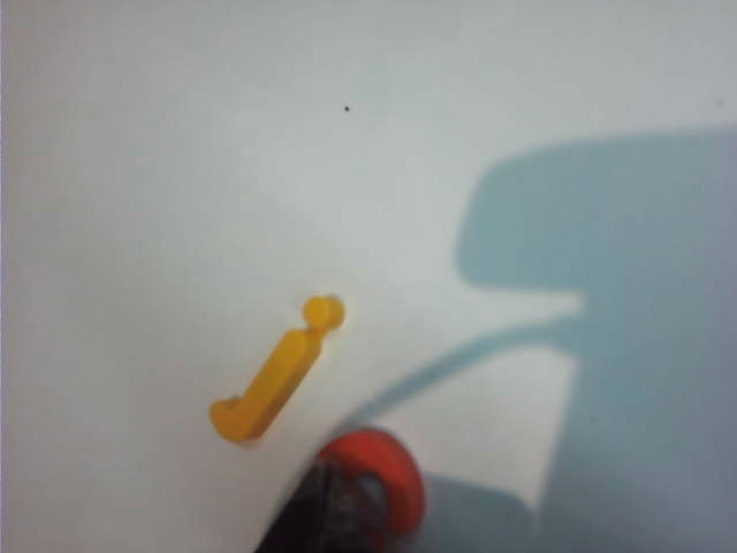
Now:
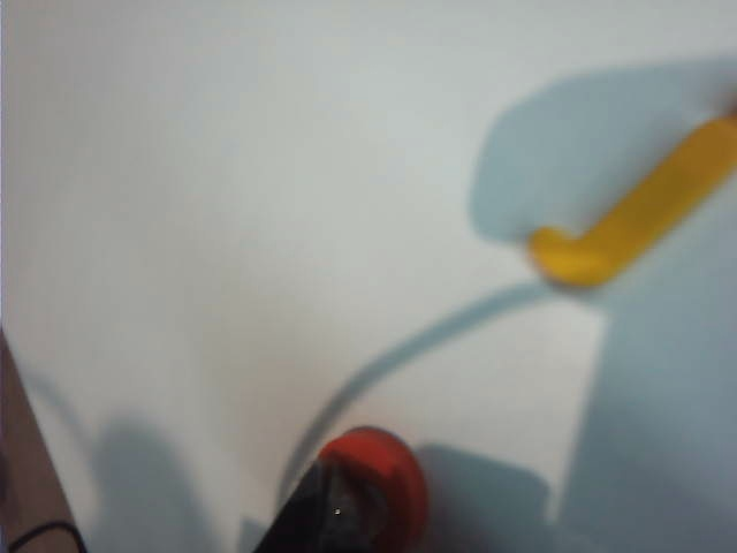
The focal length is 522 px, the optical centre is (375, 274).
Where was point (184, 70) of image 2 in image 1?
[33, 295]
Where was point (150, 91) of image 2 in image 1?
[11, 309]
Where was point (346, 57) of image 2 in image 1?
[127, 292]
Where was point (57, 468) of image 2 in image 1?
out of view
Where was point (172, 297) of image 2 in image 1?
[23, 470]
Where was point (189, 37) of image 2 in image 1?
[36, 271]
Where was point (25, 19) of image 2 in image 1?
out of view
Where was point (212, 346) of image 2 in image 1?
[49, 509]
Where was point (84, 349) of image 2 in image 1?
out of view
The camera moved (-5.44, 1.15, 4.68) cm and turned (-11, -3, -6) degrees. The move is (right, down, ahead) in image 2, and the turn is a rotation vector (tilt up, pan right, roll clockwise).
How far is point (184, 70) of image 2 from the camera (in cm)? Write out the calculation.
Match in image 1: (33, 295)
Lens distortion: small
With the camera's turn undone = (33, 295) rotated by (11, 3, 6) degrees = (70, 161)
Parallax in x = 70 - 184 = -114 px
Pixels from centre = 70 - 375 = -305 px
Depth = (focal length × move right - pixels from centre × move ahead) / parallax = (522 × (-5.44) - (-305) × 4.68) / (-114) = (-2839.68 - (-1427.4)) / (-114) = -1412.28 / (-114) = 12.4 cm
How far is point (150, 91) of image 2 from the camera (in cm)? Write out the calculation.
Match in image 1: (11, 309)
Lens distortion: small
With the camera's turn undone = (11, 309) rotated by (11, 3, 6) degrees = (50, 173)
Parallax in x = 50 - 150 = -100 px
Pixels from centre = 50 - 375 = -325 px
Depth = (focal length × move right - pixels from centre × move ahead) / parallax = (522 × (-5.44) - (-325) × 4.68) / (-100) = (-2839.68 - (-1521)) / (-100) = -1318.68 / (-100) = 13.2 cm
